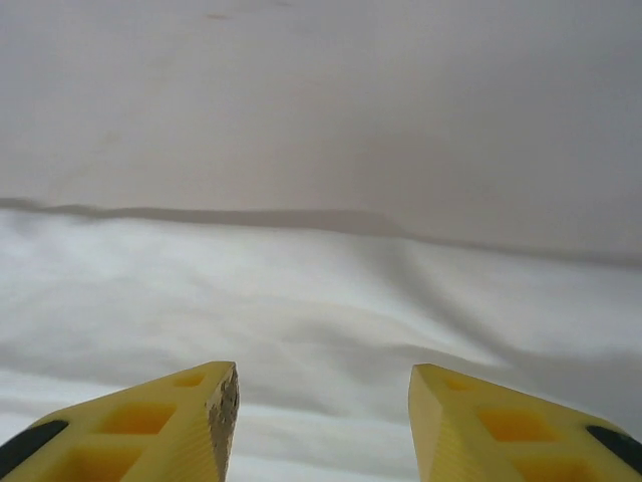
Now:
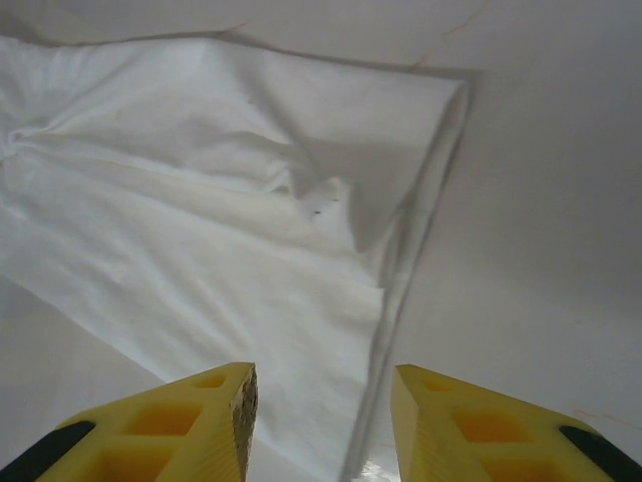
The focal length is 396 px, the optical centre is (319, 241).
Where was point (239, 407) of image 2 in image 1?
on the gripper
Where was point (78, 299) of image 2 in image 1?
out of view
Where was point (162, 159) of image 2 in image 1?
out of view
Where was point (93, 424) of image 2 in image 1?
on the gripper
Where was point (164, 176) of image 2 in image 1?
out of view
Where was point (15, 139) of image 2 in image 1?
out of view
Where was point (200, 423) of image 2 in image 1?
on the gripper
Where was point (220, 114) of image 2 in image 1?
out of view
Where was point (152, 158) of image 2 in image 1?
out of view
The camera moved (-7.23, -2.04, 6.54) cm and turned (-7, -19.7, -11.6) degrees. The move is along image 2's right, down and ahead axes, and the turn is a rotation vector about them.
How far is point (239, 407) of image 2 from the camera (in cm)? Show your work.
Same point in image 1: it moves with the camera, so can't triangulate
Depth ≈ 7.9 cm
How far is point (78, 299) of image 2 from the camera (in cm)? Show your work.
Same point in image 1: out of view, so can't triangulate
Depth ≈ 29.6 cm
